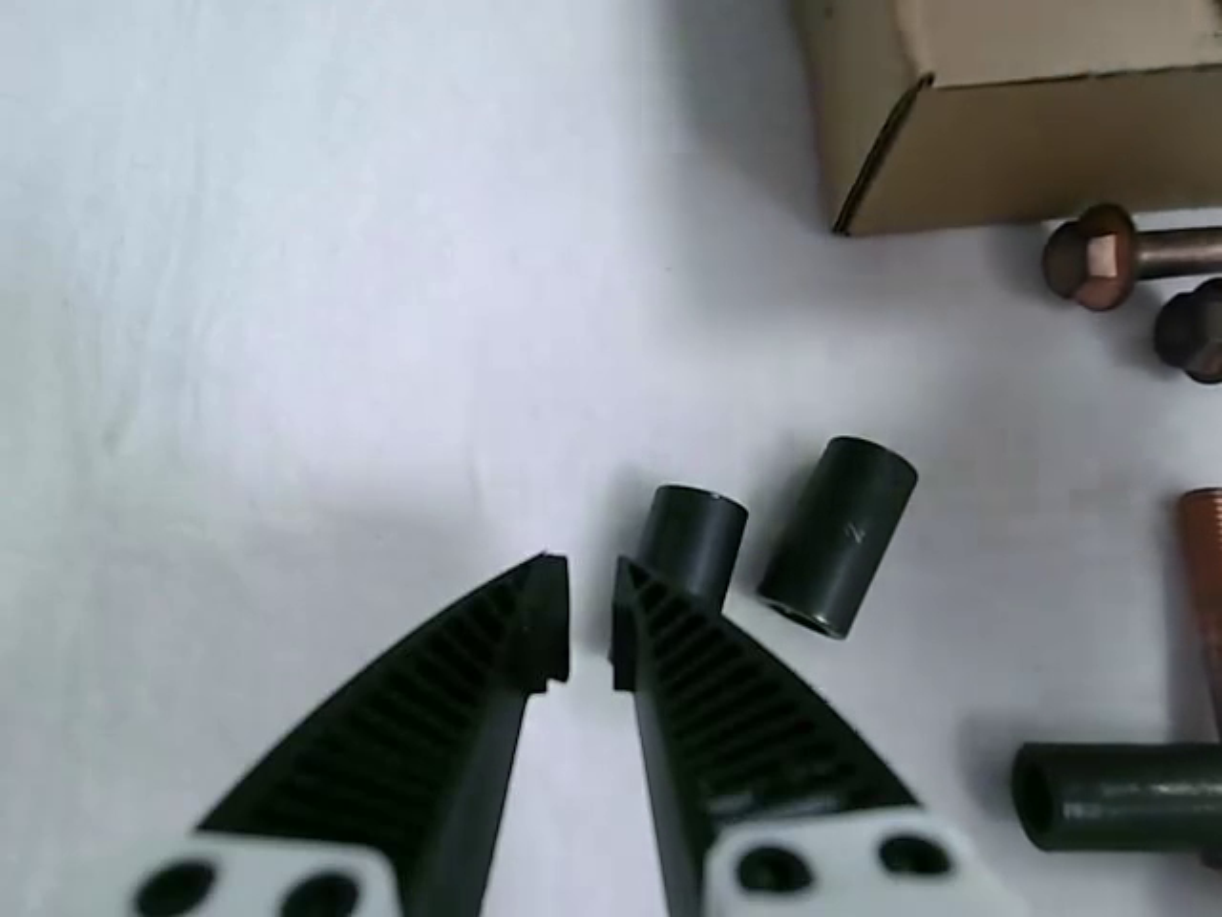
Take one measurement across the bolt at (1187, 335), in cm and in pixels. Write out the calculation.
True size ≈ 1.6 cm
Endpoints: (1187, 293), (1187, 375)
Apparent size = 375 − 293 = 82 px
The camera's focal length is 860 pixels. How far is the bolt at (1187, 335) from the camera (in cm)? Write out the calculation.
Distance from the camera = focal length × true size ÷ apparent size = 860 × 1.6 ÷ 82 = 16.8 cm
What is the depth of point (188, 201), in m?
0.180
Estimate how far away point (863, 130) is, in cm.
15.5
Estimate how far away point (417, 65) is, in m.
0.187
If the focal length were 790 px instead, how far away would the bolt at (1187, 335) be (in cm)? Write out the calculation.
Distance from the camera = focal length × true size ÷ apparent size = 790 × 1.6 ÷ 82 = 15.4 cm
